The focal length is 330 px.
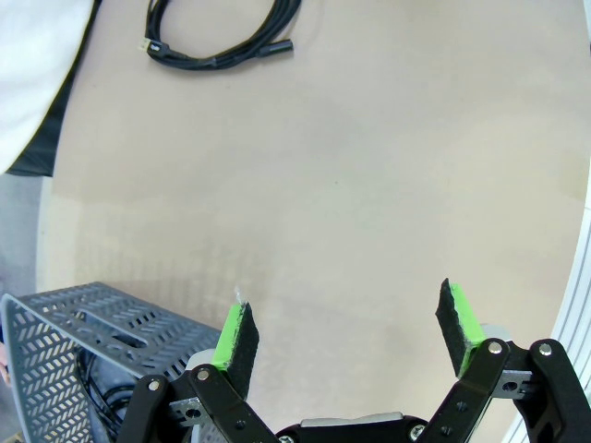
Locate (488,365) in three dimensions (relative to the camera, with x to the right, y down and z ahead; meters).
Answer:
(0.054, 0.039, 0.078)

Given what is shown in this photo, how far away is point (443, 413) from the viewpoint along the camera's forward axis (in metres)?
0.07

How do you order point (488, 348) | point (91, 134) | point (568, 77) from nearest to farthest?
point (488, 348) < point (568, 77) < point (91, 134)

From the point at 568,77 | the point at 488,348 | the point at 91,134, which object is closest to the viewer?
the point at 488,348

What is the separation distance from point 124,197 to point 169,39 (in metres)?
0.18

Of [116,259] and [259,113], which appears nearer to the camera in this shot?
[259,113]

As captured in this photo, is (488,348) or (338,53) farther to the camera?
(338,53)

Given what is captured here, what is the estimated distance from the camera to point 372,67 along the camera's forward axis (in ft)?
0.90

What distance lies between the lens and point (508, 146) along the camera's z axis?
0.26 meters

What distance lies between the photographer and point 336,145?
0.28 metres

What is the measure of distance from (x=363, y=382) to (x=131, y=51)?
16.95 inches

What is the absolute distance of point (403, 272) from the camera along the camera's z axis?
0.28 metres

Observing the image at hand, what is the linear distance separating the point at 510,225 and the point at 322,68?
0.22 m

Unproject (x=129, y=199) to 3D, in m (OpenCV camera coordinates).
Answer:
(-0.175, -0.028, 0.322)

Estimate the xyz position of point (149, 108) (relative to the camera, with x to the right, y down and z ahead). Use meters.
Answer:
(-0.154, -0.123, 0.312)

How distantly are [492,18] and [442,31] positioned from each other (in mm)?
63

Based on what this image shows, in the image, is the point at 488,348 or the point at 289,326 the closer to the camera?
the point at 488,348

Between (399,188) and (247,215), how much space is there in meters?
0.14

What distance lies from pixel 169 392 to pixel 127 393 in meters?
0.34

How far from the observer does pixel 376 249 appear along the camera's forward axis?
0.936ft

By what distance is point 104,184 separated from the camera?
327mm

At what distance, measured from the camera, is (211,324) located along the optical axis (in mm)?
316

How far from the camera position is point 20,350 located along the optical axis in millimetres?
241
